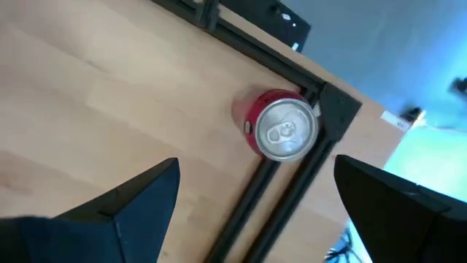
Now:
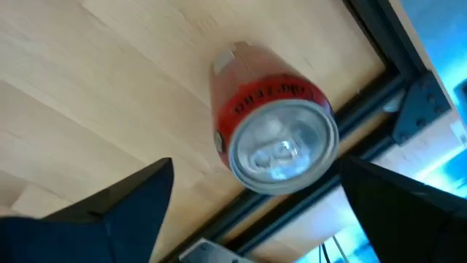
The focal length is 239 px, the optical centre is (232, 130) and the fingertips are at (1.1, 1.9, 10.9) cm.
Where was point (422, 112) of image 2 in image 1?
[341, 111]
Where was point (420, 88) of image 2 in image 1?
[327, 94]
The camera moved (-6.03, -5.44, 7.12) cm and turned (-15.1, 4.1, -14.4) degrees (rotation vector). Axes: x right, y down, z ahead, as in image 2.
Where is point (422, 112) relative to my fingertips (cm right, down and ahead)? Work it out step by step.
Match in image 1: (341, 111)
Lens distortion: small
Without the rotation = (341, 111) rotated by (15.1, -4.1, 14.4) degrees = (334, 74)
Shift in x = 334 - 422 = -88 px
Pixels from centre = 334 - 232 = 102 px
Depth = (focal length * move right - pixels from centre * move ahead) / shift = (239 * (-6.03) - 102 * 7.12) / (-88) = (-1441.17 - 726.24) / (-88) = -2167.41 / (-88) = 24.6 cm
Right of the camera: about 19.9 cm
Down from the camera: about -1.9 cm
From the fingertips = (right, down, depth) - fingertips = (19.9, -1.9, 24.6) - (1.1, 1.9, 10.9) = (18.8, -3.8, 13.7) cm
Is that point where the fingertips would close? no
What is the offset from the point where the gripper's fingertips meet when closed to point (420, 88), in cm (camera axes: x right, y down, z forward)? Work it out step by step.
Match in image 1: (327, 94)
Lens distortion: small
Without the rotation = (327, 94) rotated by (15.1, -4.1, 14.4) degrees = (327, 53)
Shift in x = 327 - 420 = -93 px
Pixels from centre = 327 - 232 = 95 px
Depth = (focal length * move right - pixels from centre * move ahead) / shift = (239 * (-6.03) - 95 * 7.12) / (-93) = (-1441.17 - 676.4) / (-93) = -2117.57 / (-93) = 22.8 cm
Right of the camera: about 18.2 cm
Down from the camera: about -4.1 cm
From the fingertips = (right, down, depth) - fingertips = (18.2, -4.1, 22.8) - (1.1, 1.9, 10.9) = (17.1, -6.0, 11.9) cm
Is that point where the fingertips would close? no
